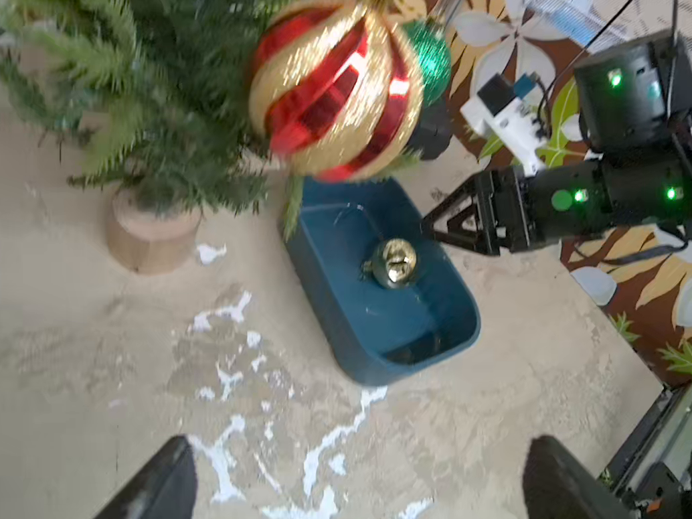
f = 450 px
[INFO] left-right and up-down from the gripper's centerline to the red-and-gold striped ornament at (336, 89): 1 cm to the left and 5 cm up.
